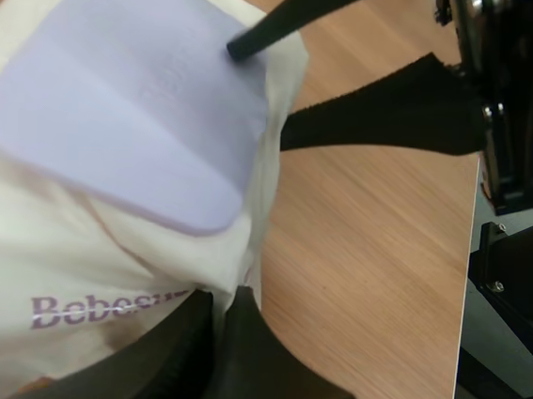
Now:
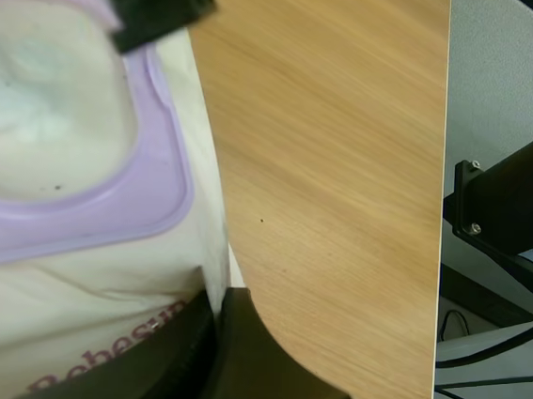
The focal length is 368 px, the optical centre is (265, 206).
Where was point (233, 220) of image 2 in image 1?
[284, 231]
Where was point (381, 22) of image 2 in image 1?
hidden
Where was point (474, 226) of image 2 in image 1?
[497, 284]
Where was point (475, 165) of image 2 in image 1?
[501, 228]
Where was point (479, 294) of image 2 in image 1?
[472, 368]
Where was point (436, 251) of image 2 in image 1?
[461, 300]
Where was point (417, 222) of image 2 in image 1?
[445, 269]
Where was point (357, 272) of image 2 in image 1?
[388, 303]
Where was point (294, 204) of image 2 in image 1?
[338, 228]
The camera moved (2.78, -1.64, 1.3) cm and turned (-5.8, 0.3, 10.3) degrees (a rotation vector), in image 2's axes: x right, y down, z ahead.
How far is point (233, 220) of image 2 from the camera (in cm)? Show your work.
Same point in image 1: (284, 231)
Lens distortion: small
Corrected for the turn = (284, 231) rotated by (5.8, -0.3, -10.3) degrees = (283, 190)
Parallax in x = 283 - 233 = 50 px
Pixels from centre = 283 - 265 = 18 px
Depth = (focal length × move right - pixels from centre × move ahead) / parallax = (368 × 2.78 - 18 × 1.3) / 50 = (1023.04 - 23.4) / 50 = 999.64 / 50 = 20.0 cm
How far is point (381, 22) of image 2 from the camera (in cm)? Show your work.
Same point in image 1: hidden, so can't triangulate
Depth by eye ≈ 39.0 cm
